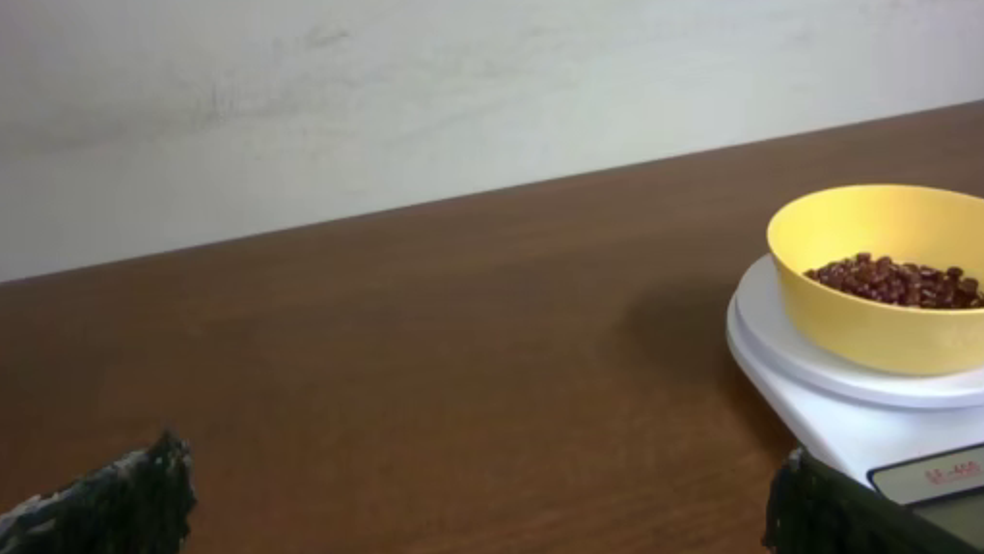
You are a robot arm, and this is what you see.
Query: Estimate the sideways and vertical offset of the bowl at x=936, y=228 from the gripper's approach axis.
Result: right by 24 cm, then down by 6 cm
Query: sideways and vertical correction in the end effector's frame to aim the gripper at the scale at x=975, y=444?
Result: right by 21 cm, then down by 11 cm
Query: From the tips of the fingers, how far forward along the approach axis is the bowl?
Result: approx. 23 cm
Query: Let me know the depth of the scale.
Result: approx. 26 cm
